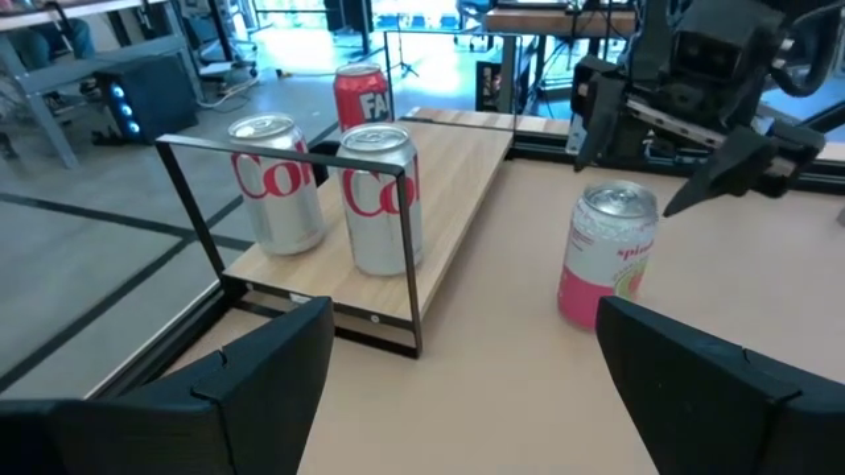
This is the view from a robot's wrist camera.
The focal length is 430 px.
Horizontally, the white-and-red can at [614, 213] is offset from the gripper to the right.
Measured along the approach axis, the fingertips are short of the white-and-red can at [614, 213] by 21 cm.
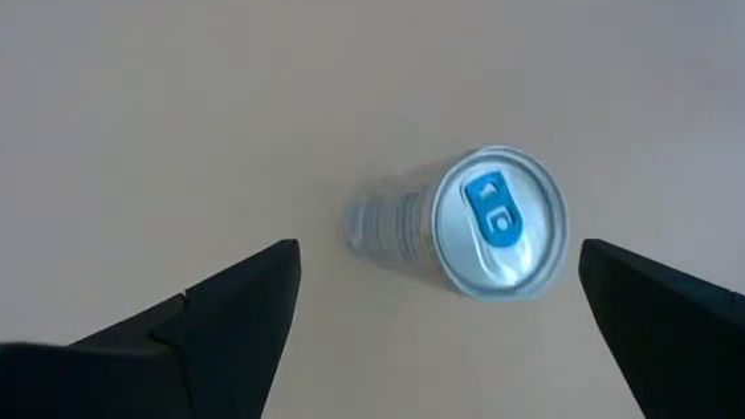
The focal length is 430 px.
Measured along the approach axis, the fingertips are short of the blue-and-silver can at [460, 222] by 3 cm.
